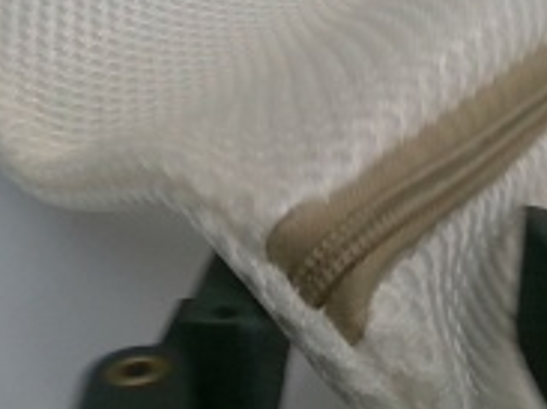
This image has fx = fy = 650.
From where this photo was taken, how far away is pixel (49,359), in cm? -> It's roughly 14.0 centimeters from the lens.
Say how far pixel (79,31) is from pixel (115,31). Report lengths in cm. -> I get 0.9 centimeters.
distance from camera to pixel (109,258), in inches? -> 6.1 inches or so.
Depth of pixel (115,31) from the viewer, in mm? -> I'd estimate 176 millimeters.
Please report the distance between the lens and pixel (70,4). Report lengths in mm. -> Around 175 millimeters.
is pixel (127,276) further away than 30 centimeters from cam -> No.
